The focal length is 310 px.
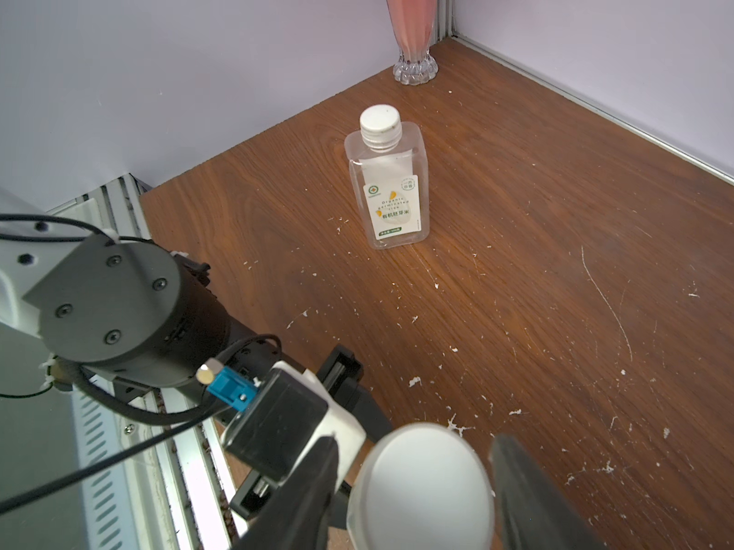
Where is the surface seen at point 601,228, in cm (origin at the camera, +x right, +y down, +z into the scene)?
(32.0, -5.9, 38.6)

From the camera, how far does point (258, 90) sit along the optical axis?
0.590 meters

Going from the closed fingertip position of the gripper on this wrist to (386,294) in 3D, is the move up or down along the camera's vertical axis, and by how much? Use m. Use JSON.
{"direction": "up", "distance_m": 0.028}

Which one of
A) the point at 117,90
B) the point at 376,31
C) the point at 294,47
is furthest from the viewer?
the point at 376,31

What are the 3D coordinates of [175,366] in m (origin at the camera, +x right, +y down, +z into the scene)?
(-0.107, 0.048, 0.187)

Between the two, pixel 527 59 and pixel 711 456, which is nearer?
pixel 711 456

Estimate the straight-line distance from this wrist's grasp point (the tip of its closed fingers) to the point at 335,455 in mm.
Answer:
21

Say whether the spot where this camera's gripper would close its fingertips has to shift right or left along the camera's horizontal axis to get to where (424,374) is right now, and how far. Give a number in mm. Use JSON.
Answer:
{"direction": "right", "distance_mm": 53}

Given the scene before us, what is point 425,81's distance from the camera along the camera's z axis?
0.622m

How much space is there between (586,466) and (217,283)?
466 millimetres

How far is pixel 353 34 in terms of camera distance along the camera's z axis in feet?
1.980

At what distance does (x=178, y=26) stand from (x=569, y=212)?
24.60 inches

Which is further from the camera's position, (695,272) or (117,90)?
(117,90)

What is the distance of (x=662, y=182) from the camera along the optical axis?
409 mm

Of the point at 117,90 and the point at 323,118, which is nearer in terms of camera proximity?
the point at 117,90

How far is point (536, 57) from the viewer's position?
55.6cm

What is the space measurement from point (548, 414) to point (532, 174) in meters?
0.330

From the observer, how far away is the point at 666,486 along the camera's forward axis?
0.796 ft

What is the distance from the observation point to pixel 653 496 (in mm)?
241

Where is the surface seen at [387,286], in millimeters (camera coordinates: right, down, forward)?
(29, 14, 394)

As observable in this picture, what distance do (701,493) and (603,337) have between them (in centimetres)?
14.3

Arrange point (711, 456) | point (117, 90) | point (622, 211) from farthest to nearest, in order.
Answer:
point (117, 90), point (622, 211), point (711, 456)

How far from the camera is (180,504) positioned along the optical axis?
1.038 feet

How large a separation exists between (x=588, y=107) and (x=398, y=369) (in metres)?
0.552

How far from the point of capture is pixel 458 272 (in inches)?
15.26

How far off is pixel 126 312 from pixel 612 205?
21.11 inches

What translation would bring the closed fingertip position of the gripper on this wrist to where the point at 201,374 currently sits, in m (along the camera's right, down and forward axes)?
(-0.094, -0.004, 0.072)
